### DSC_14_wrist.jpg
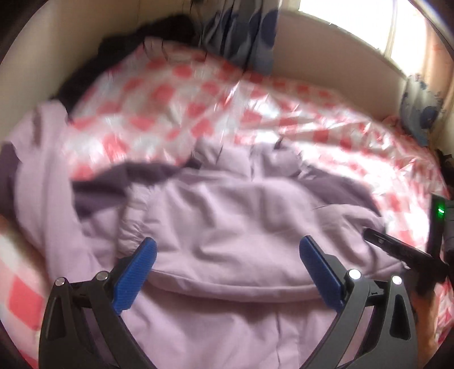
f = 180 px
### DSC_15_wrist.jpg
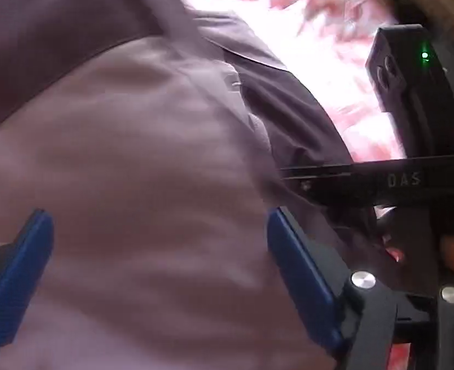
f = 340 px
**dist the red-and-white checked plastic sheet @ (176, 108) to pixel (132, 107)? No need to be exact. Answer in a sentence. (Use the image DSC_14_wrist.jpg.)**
The straight-line distance between the red-and-white checked plastic sheet @ (176, 108) and pixel (132, 107) is 12 centimeters.

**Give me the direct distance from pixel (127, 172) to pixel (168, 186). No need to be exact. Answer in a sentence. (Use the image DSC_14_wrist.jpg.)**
Pixel (168, 186) lies at a distance from pixel (127, 172) of about 7 centimeters.

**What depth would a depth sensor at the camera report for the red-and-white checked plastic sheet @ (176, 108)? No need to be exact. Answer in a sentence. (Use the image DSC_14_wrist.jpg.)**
The red-and-white checked plastic sheet @ (176, 108) is at a depth of 43 centimeters.

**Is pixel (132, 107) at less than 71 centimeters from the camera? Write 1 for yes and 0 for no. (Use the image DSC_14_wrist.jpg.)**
1

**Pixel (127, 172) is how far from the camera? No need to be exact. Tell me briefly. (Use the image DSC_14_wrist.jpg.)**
From the lens, pixel (127, 172) is about 23 centimeters away.

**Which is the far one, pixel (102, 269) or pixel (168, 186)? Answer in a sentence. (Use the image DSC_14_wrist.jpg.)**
Ranking pixel (102, 269) and pixel (168, 186) by depth, the farther comes out as pixel (168, 186).

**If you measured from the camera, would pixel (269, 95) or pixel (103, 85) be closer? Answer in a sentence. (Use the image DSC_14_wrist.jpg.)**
Between pixel (269, 95) and pixel (103, 85), the one closer to the camera is pixel (103, 85).

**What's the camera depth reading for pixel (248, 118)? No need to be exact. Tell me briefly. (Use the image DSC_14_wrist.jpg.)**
The camera sees pixel (248, 118) at a depth of 45 centimeters.

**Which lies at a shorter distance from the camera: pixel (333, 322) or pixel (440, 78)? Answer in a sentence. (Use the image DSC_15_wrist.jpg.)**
Between pixel (440, 78) and pixel (333, 322), the nearer to the camera turns out to be pixel (333, 322).

